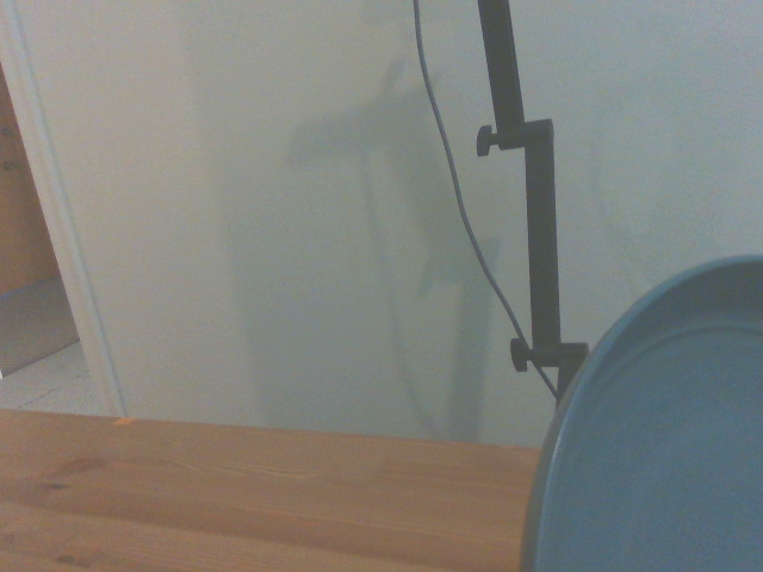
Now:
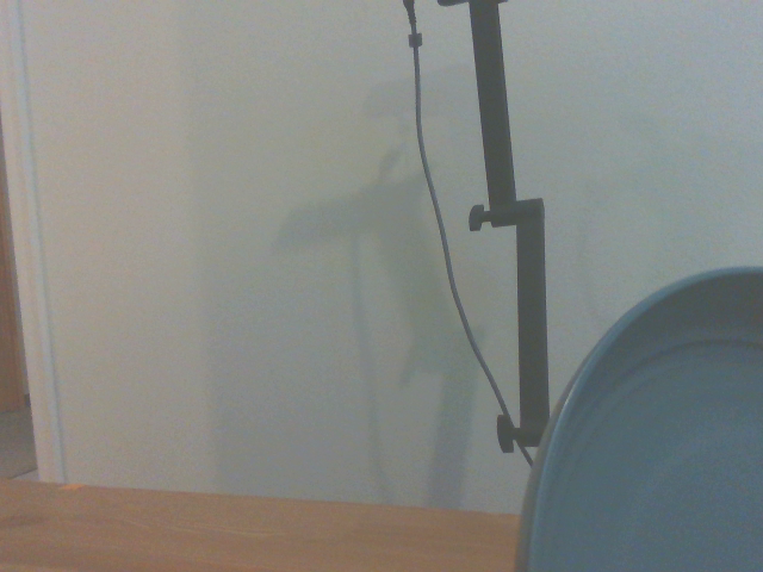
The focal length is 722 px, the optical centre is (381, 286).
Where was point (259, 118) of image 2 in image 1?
[255, 29]
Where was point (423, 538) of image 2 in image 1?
[443, 477]
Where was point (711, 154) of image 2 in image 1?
[726, 56]
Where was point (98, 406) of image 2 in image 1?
[136, 319]
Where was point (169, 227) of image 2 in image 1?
[179, 146]
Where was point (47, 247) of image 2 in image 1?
[62, 168]
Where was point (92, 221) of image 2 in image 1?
[102, 141]
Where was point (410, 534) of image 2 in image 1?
[431, 472]
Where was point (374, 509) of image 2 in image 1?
[399, 443]
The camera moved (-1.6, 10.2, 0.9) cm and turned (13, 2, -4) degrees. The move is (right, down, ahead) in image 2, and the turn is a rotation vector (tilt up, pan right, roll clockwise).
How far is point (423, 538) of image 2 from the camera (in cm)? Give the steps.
Same point in image 1: (443, 477)
Lens distortion: small
With the camera's turn undone = (443, 477) rotated by (-13, -2, 4) degrees = (401, 670)
Shift in y = 670 − 538 = 132 px
Pixels from centre = 670 − 286 = 384 px
Depth = (focal length × move down − pixels from centre × move ahead) / shift = (722 × 10.2 − 384 × 0.9) / 132 = (7364.4 − 345.6) / 132 = 7018.8 / 132 = 53.2 cm
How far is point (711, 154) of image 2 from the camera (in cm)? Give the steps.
Same point in image 1: (726, 56)
Lens distortion: small
With the camera's turn undone = (726, 56) rotated by (-13, -2, 4) degrees = (691, 251)
Shift in y = 251 − 154 = 97 px
Pixels from centre = 251 − 286 = -35 px
Depth = (focal length × move down − pixels from centre × move ahead) / shift = (722 × 10.2 − (-35) × 0.9) / 97 = (7364.4 − (-31.5)) / 97 = 7395.9 / 97 = 76.2 cm
